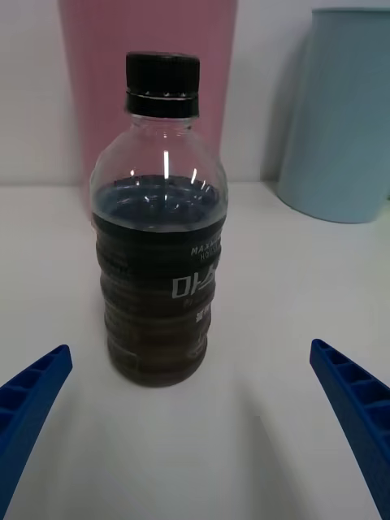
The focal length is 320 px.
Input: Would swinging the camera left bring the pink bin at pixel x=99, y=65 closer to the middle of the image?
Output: yes
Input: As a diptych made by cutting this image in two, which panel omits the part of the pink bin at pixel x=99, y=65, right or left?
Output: right
